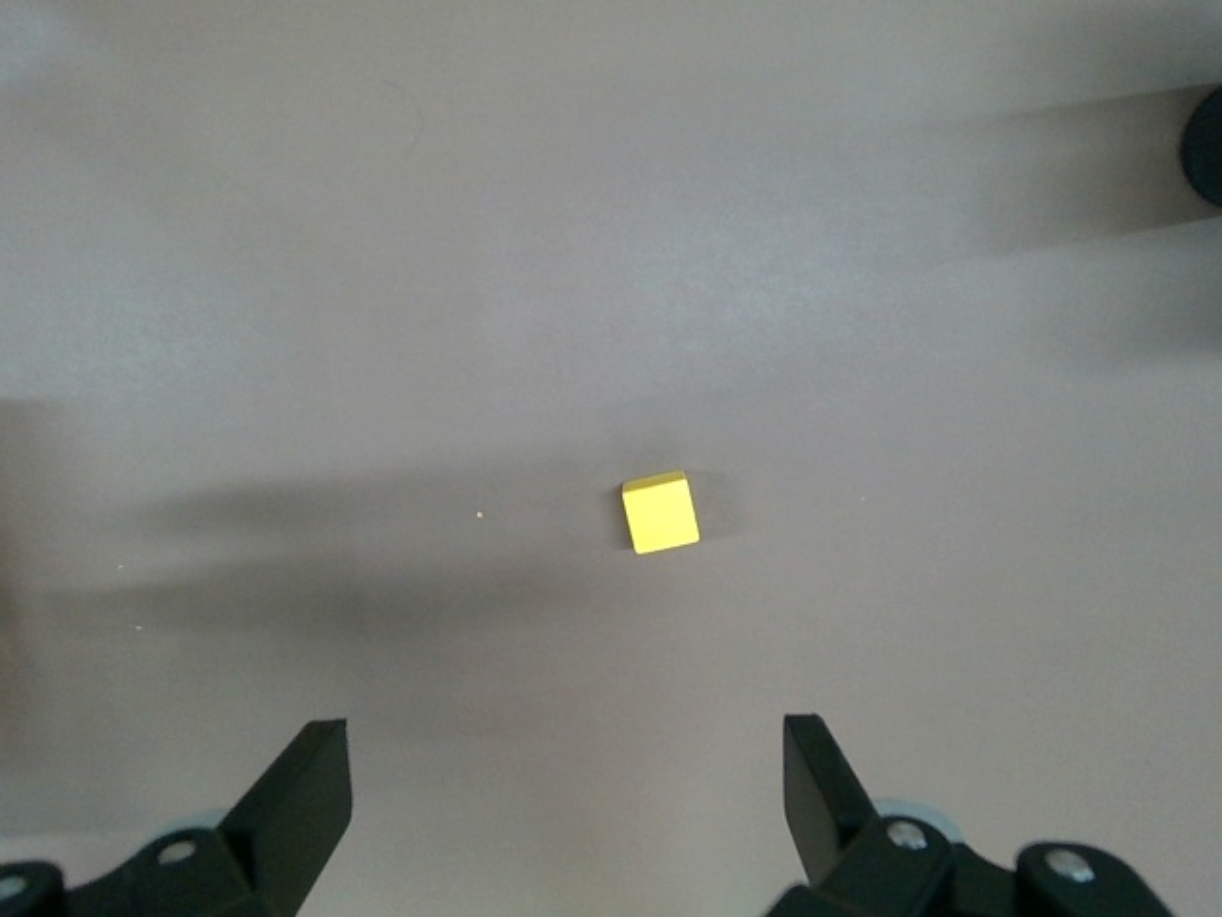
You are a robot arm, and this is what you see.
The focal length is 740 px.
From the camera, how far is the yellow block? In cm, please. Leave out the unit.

55.3

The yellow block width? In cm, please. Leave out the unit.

5.3

